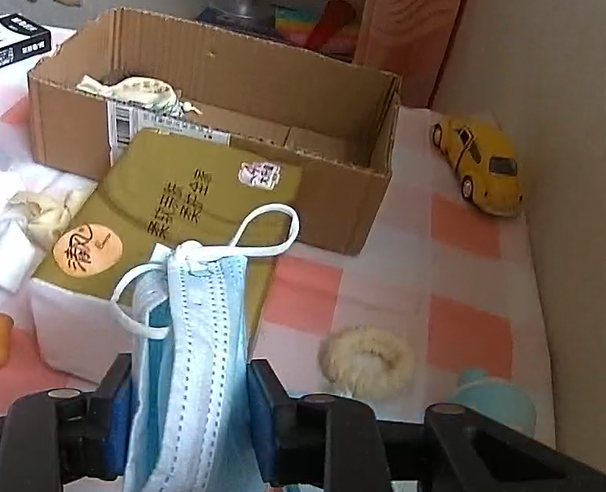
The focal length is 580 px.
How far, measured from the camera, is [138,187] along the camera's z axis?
273 mm

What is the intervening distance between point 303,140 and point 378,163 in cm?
10.0

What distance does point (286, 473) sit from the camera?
0.325ft

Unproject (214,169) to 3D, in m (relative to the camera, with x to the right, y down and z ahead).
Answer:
(-0.045, -0.040, 0.297)

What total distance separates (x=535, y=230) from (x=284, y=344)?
233mm

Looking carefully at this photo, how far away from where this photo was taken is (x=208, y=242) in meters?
0.26

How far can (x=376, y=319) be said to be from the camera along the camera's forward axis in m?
0.33

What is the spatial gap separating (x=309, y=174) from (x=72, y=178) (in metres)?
0.16

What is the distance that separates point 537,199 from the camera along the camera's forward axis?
1.433 feet

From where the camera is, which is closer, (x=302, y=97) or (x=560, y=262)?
(x=560, y=262)

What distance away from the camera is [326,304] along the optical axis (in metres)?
0.33

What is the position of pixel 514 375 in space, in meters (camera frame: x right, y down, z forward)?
(0.124, 0.074, 0.318)

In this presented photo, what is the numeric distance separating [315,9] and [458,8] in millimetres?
469

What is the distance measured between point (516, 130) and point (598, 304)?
0.26 m

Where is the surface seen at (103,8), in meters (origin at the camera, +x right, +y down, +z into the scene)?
(-0.485, -0.603, 1.325)

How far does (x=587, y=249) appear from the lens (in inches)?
13.22

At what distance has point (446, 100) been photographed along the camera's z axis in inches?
34.00

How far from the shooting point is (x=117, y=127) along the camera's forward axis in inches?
12.99

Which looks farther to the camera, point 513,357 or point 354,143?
point 354,143

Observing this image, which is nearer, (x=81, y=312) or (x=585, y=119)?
(x=81, y=312)

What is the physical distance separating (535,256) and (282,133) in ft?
0.70

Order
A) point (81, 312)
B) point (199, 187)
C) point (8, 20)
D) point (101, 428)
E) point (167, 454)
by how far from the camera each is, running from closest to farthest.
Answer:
point (101, 428)
point (167, 454)
point (81, 312)
point (199, 187)
point (8, 20)

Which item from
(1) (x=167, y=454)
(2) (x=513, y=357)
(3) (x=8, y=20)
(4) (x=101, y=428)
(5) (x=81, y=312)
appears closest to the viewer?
(4) (x=101, y=428)
